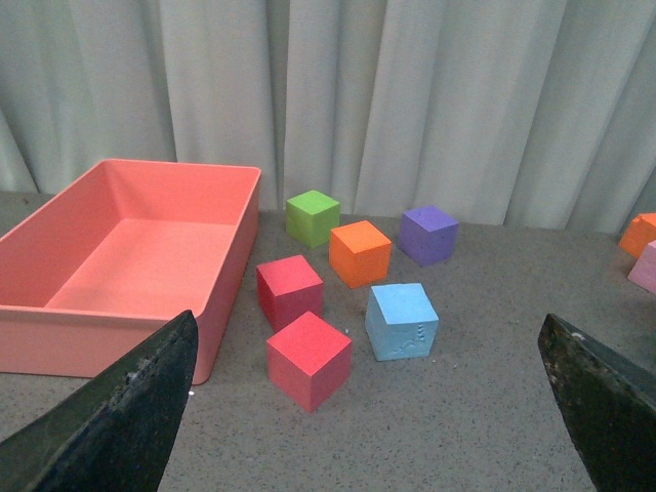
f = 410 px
Is the embossed blue block at <402, 320> at a distance of less than 600 mm from the tips of the gripper fingers? yes
